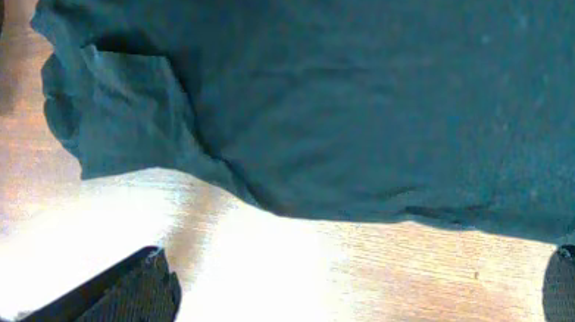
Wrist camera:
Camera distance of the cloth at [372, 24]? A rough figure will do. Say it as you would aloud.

fourteen inches

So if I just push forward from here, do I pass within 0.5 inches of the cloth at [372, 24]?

no

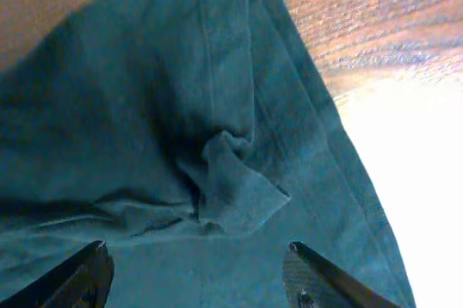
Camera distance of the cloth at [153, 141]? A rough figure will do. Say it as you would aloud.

six inches

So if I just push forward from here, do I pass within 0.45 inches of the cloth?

no

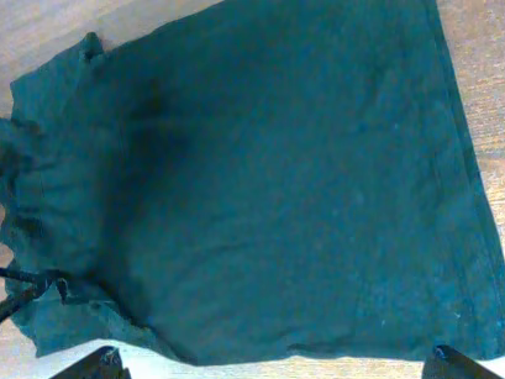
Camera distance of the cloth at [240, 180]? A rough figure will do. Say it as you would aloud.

sixteen inches

